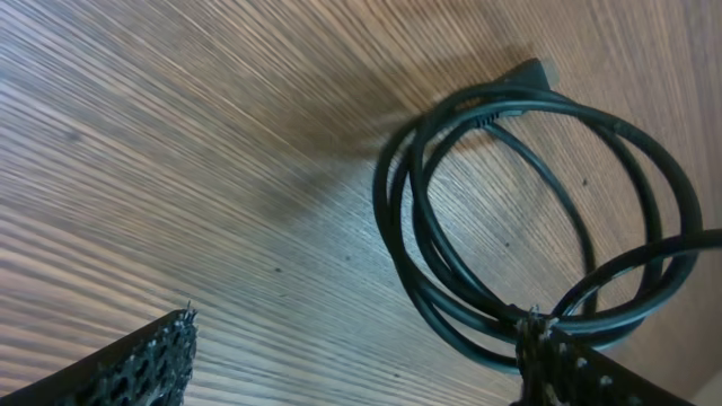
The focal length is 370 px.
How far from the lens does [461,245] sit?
0.224m

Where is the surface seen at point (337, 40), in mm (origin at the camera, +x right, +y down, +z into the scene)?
(-9, -64, 142)

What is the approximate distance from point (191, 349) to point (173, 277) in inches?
2.83

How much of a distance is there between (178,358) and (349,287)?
4.71 inches

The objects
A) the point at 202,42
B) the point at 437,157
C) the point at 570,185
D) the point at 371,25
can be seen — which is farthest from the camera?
the point at 570,185

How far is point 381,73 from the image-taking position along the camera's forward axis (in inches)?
6.13

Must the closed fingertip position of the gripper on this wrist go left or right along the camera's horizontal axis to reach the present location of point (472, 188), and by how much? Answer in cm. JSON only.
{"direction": "right", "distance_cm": 6.3}

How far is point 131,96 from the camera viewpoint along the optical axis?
0.404 ft

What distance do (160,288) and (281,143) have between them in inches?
3.22

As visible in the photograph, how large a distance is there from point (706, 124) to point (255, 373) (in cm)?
36.7

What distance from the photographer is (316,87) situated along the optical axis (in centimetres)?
14.7

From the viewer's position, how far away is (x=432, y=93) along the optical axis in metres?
0.170

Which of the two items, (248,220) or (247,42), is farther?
(248,220)

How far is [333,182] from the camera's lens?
16.9 cm

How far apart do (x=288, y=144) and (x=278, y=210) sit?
3.0 centimetres

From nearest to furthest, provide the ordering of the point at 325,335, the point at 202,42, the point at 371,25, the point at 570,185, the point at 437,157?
the point at 202,42
the point at 371,25
the point at 437,157
the point at 325,335
the point at 570,185

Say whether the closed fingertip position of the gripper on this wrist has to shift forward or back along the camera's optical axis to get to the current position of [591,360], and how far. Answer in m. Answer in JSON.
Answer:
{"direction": "back", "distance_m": 0.025}

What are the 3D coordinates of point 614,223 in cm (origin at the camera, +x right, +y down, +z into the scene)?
(20.0, 1.5, 28.7)

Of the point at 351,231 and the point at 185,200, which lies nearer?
the point at 185,200

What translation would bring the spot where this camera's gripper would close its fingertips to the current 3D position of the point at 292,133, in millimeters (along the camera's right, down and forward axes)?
(-28, -63, 56)

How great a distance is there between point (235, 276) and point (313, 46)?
0.107 metres

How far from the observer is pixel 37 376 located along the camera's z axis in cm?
15.2

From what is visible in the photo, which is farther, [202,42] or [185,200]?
[185,200]

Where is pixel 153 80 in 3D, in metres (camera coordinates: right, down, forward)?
(-0.071, -0.042, 0.124)

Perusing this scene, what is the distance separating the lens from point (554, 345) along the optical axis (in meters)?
0.082

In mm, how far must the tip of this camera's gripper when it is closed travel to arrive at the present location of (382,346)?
153

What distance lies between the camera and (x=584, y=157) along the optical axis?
23.6 cm
